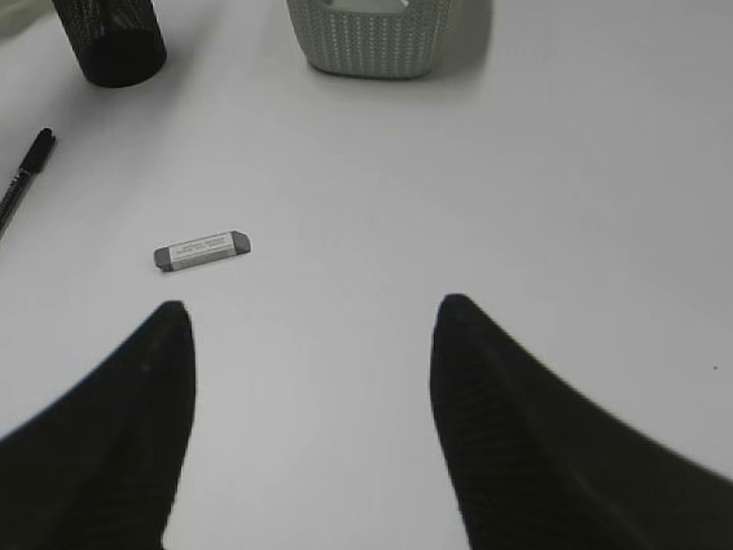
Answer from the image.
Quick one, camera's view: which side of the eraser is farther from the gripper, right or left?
left
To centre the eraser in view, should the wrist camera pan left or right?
left
